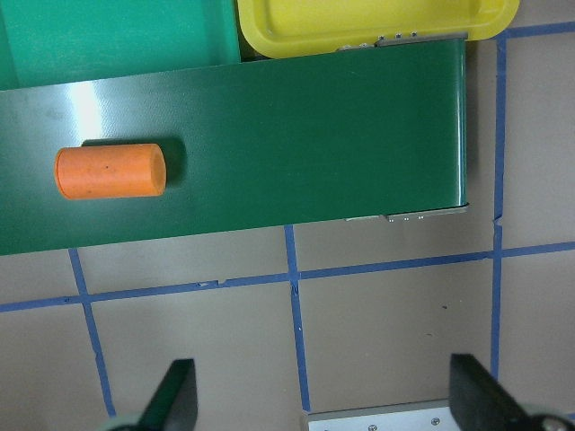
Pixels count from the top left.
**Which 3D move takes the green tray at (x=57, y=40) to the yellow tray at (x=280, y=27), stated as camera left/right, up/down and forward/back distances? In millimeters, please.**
right by 225 millimetres, up by 13 millimetres, forward by 1 millimetre

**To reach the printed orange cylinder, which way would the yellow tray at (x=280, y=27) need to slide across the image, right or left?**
left

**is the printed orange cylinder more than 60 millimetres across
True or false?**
false

